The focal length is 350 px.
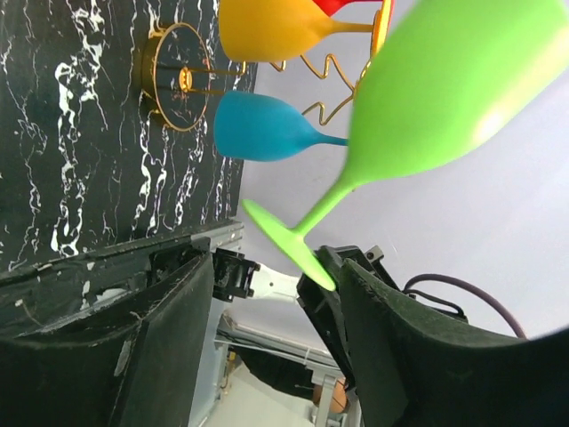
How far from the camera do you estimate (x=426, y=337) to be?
0.200ft

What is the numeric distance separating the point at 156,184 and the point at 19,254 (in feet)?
0.75

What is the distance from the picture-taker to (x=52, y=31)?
1.114 feet

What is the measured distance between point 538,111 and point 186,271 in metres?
0.85

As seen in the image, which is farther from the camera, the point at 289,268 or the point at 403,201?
the point at 289,268

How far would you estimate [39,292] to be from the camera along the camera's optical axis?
15.16 inches

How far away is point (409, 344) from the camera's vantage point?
6.7cm

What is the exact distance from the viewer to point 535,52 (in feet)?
0.49

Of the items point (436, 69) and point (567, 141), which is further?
point (567, 141)

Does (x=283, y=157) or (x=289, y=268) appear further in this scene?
(x=289, y=268)

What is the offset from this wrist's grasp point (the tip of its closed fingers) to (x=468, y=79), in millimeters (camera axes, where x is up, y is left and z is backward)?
(82, -89, -9)

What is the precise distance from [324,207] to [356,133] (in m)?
0.04

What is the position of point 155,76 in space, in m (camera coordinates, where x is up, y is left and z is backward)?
(0.189, 0.167, -0.469)

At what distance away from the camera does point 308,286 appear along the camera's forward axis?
0.26 m

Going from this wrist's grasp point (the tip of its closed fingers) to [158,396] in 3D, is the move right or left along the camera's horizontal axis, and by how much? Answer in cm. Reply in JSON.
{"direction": "left", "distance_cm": 2.8}

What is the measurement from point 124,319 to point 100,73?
41.6 cm

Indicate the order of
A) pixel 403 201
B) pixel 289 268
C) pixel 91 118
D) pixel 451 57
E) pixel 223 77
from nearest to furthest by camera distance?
1. pixel 451 57
2. pixel 91 118
3. pixel 223 77
4. pixel 403 201
5. pixel 289 268

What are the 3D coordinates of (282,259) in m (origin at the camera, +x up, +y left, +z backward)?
(-0.114, -0.011, -0.919)

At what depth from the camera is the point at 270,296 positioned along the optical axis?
61.4cm

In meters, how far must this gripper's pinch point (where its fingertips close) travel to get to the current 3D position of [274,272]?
0.48

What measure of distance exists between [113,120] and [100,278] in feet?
0.70

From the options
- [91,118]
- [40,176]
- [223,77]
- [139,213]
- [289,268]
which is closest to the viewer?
[40,176]

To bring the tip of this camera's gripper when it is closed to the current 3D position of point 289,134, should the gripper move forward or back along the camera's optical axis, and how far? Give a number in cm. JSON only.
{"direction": "forward", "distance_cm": 23.8}

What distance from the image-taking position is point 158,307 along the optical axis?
8.6 centimetres

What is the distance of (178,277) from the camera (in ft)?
0.36

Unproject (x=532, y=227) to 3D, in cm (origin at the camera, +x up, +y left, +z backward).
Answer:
(-2.4, -54.3, -73.3)

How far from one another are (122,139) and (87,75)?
0.09 metres
